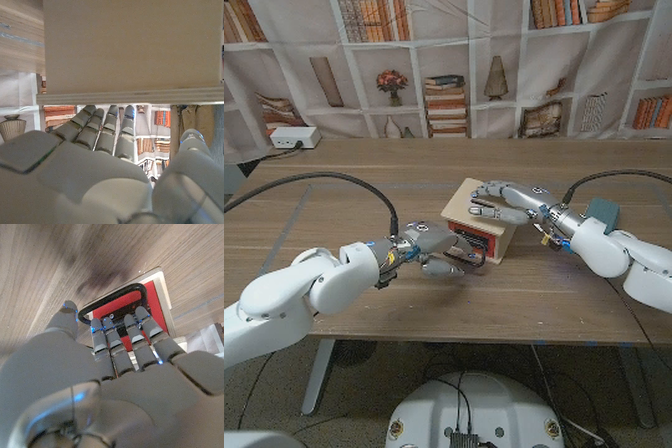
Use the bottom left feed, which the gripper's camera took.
**What is the depth value of the spot at (51, 270) in millimetres? Digits only.**
174

**What's the range from the camera to the spot at (188, 252) in millimetres? Digits only.**
195

**What's the z-distance of the spot at (4, 293) from the camera in millimetres? Digits only.**
193

